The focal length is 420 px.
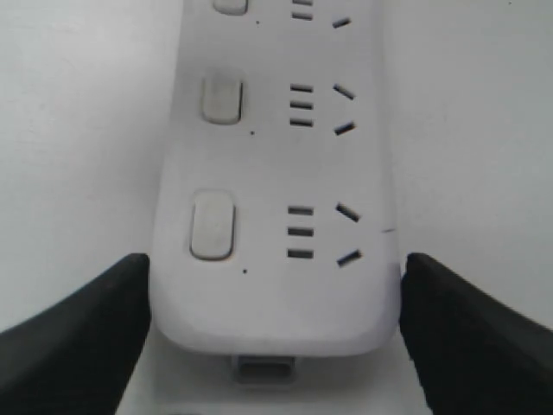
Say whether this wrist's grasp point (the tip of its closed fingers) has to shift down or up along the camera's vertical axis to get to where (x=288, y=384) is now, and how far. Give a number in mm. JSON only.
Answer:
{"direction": "down", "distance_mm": 27}

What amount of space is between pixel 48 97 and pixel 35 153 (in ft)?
0.07

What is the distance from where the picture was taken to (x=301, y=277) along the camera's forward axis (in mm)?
113

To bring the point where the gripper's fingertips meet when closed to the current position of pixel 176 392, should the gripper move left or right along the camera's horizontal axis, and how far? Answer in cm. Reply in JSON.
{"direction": "left", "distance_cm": 2.3}

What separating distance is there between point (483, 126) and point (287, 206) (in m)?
0.11

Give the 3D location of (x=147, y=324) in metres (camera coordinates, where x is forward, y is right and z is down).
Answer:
(0.079, -0.024, 0.025)

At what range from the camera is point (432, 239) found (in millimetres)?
158

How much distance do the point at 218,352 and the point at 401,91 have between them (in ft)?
0.42

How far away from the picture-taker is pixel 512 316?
8.7cm

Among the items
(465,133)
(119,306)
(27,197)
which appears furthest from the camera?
(465,133)

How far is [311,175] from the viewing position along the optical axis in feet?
0.41

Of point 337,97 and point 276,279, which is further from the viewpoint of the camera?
point 337,97

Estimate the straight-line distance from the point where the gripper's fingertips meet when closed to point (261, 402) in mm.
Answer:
36

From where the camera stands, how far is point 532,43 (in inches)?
7.79

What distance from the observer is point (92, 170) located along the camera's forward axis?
14.9 centimetres

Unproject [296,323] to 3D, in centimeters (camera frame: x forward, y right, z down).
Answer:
(10.8, 0.6, 3.4)

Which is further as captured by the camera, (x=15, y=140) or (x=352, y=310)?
(x=15, y=140)

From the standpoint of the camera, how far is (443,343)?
7.3 cm

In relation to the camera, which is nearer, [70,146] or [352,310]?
[352,310]

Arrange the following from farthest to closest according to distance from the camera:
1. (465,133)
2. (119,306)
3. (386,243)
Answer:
(465,133) → (386,243) → (119,306)

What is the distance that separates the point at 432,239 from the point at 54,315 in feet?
0.41

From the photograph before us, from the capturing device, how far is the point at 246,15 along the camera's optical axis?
14.0 cm

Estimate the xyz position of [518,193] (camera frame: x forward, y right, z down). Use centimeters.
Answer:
(17.0, 9.6, 0.2)

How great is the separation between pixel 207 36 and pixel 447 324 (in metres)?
0.11

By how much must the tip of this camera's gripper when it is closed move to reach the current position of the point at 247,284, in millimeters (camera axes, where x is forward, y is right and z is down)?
(-10, -9, -7)

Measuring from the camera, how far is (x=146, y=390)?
0.07 m

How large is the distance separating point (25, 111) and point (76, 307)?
0.10 metres
